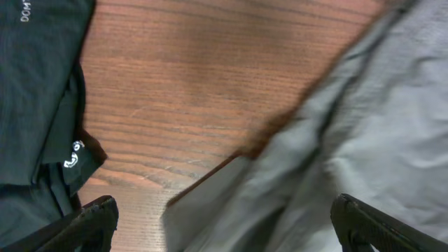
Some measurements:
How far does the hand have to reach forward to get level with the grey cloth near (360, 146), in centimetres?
14.7 cm.

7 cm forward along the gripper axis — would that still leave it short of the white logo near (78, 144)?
Yep

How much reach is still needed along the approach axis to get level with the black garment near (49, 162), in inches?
4.7 in forward.

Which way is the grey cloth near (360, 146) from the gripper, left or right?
Should be right.

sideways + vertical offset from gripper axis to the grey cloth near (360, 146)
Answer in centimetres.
Shift 15.1 cm right and 6.0 cm down.

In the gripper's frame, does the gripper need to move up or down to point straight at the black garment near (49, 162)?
Shift down.

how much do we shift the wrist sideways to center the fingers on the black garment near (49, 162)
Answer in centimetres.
18.0 cm left or so.

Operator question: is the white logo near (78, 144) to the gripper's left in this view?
Yep

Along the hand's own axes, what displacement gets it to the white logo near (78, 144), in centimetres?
It's 15.4 cm left, 5.0 cm down and 13.3 cm forward.

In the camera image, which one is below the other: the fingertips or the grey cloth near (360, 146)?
The fingertips appear below the grey cloth near (360, 146) in the camera image.

